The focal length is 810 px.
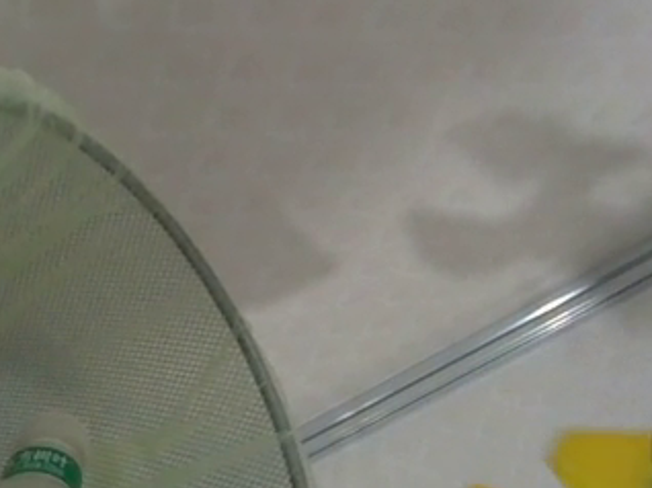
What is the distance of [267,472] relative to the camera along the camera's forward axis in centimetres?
41.5

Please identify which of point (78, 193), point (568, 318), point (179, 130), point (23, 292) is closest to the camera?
point (78, 193)

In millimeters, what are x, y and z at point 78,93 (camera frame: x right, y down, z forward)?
(-173, -105, 544)

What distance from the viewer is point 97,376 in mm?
450

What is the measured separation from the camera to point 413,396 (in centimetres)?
95.8

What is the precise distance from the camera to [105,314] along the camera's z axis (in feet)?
1.450

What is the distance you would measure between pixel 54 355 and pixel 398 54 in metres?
0.325

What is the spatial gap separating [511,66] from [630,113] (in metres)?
0.151

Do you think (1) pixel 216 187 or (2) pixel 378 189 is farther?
(2) pixel 378 189

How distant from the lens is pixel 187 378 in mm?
443

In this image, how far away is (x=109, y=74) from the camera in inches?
21.23

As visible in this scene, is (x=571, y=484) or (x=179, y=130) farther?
(x=179, y=130)

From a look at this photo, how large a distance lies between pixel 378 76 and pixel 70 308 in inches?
11.59

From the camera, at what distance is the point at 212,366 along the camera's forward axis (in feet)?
1.449

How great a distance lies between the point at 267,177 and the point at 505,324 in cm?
39.7

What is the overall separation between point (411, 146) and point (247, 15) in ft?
0.669

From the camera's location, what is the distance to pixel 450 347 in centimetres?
94.7

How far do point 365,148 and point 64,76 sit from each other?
25.2cm

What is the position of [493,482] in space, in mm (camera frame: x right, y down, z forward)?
(174, 249, 889)

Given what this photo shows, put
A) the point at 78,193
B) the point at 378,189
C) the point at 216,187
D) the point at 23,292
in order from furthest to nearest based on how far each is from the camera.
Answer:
the point at 378,189 > the point at 216,187 > the point at 23,292 > the point at 78,193

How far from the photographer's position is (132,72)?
1.786 feet

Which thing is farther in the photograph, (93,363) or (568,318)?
(568,318)

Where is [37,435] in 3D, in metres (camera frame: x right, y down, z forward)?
(-0.152, 0.101, 0.424)
